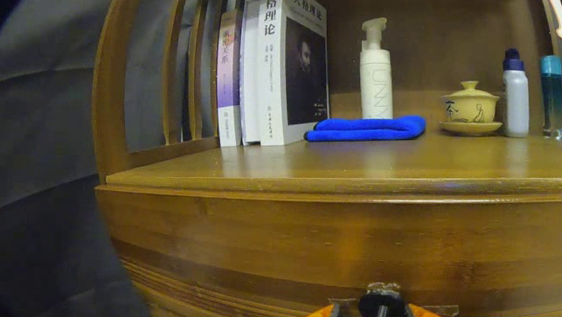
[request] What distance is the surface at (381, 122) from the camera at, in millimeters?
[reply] It's 316 mm away.
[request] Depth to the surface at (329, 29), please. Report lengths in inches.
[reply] I'd estimate 18.6 in.
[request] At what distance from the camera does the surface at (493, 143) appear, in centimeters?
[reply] It's roughly 22.6 cm from the lens.
